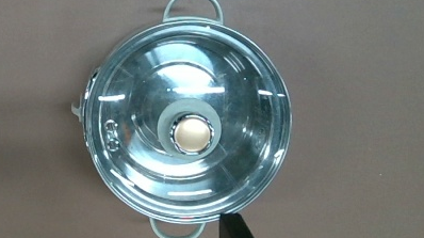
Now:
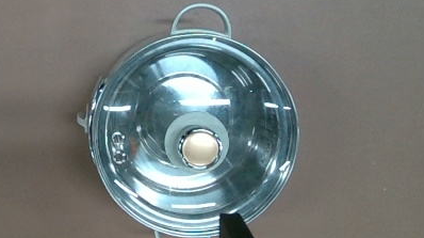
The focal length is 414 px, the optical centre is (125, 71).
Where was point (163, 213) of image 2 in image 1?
[158, 201]
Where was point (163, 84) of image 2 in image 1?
[157, 73]
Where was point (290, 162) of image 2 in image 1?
[283, 148]
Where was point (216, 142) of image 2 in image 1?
[208, 128]
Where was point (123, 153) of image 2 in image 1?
[116, 140]
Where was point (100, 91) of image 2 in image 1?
[93, 80]
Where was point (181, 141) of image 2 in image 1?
[173, 127]
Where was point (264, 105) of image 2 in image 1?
[258, 92]
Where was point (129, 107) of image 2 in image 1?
[123, 96]
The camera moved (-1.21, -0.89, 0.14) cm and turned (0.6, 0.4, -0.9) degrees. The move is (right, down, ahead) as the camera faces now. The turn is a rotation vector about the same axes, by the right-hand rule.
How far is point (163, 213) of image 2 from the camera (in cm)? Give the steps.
Same point in image 1: (158, 201)
Lens distortion: small
With the camera's turn undone = (158, 201) rotated by (-0.6, -0.4, 0.9) degrees = (153, 206)
Shift in x = 153 - 163 = -10 px
Pixels from centre = 153 - 125 = 28 px
Depth = (focal length * move right - pixels from centre * move ahead) / shift = (414 * (-1.21) - 28 * 0.14) / (-10) = (-500.94 - 3.92) / (-10) = -504.86 / (-10) = 50.5 cm
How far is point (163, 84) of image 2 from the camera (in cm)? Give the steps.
Same point in image 1: (157, 73)
Lens distortion: small
With the camera's turn undone = (157, 73) rotated by (-0.6, -0.4, 0.9) degrees = (154, 78)
Shift in x = 154 - 163 = -9 px, too small to triangulate
Depth by eye: about 57.9 cm
